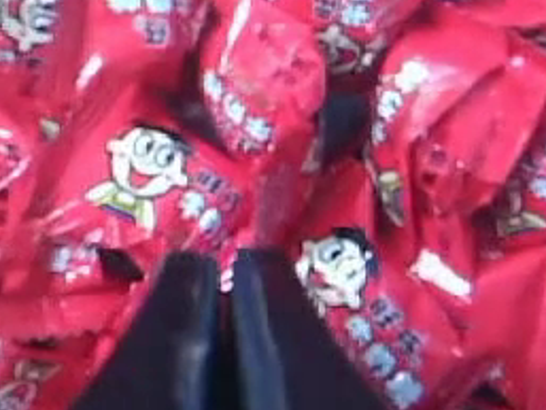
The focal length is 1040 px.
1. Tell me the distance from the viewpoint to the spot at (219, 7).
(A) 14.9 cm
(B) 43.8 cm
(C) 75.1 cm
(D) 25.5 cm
(A) 14.9 cm
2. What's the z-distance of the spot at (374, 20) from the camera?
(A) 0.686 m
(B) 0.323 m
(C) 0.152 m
(C) 0.152 m
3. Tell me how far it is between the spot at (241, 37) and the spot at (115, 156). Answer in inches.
1.0 in
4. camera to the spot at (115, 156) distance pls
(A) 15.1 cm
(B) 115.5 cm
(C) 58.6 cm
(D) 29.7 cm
(A) 15.1 cm
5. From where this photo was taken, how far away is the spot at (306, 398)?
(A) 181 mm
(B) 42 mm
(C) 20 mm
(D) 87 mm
(D) 87 mm
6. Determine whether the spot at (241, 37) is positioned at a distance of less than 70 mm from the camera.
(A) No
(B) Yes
(A) No
